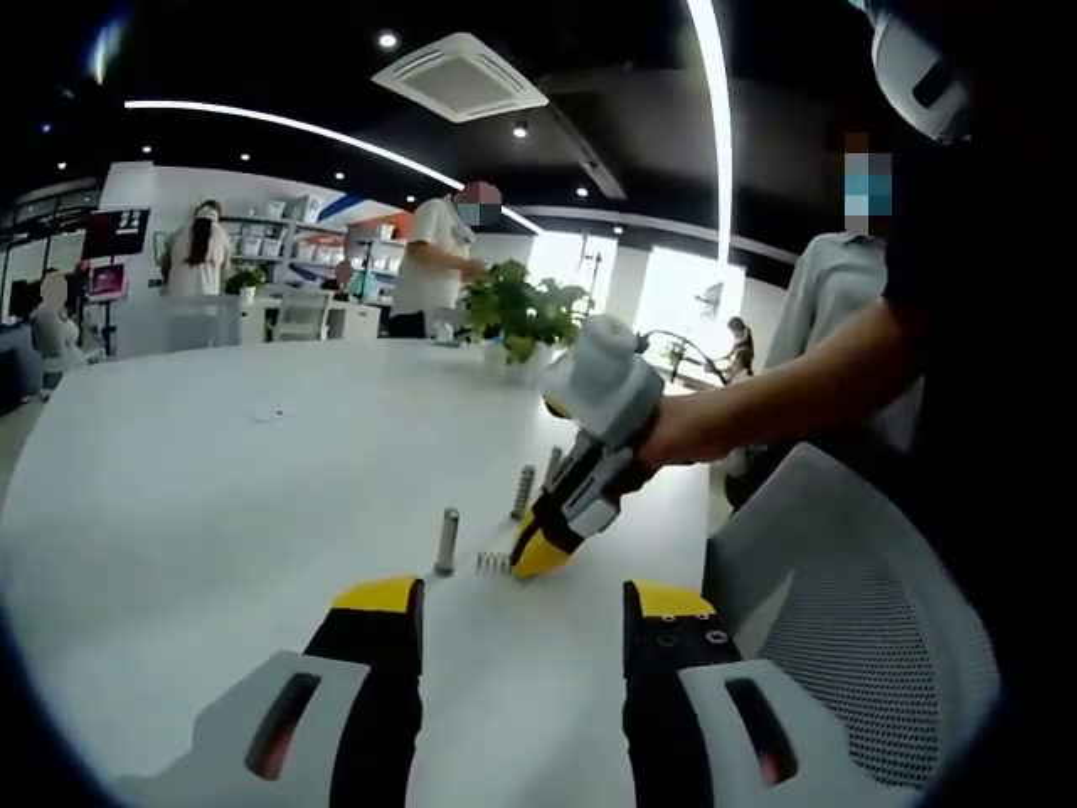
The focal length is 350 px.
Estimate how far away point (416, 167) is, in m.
3.346
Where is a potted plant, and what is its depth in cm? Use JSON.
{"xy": [525, 318], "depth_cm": 87.7}
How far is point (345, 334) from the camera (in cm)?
288.1
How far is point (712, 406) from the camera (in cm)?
22.4
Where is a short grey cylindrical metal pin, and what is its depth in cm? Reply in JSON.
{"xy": [450, 522], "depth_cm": 23.8}
